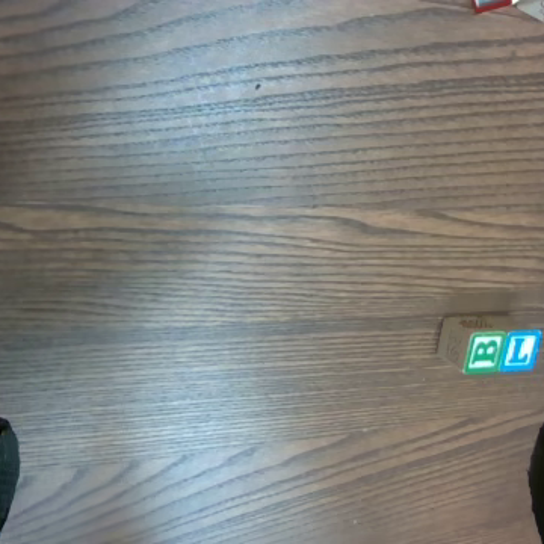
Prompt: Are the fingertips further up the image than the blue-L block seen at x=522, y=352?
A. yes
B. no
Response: B

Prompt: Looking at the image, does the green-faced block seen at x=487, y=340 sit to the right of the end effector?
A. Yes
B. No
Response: A

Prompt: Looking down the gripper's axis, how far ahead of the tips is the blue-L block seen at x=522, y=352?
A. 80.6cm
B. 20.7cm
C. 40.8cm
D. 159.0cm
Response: B

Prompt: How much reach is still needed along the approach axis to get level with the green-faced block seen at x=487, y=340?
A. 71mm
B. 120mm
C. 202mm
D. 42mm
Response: C

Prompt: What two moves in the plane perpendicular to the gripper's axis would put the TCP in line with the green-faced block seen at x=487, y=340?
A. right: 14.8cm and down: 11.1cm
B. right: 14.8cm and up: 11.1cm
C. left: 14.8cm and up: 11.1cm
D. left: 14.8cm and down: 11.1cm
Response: A

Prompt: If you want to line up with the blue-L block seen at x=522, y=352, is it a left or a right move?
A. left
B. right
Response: B

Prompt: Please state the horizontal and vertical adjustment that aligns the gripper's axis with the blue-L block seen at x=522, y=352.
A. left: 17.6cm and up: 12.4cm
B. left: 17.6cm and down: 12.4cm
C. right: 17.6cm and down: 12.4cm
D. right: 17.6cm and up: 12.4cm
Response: C

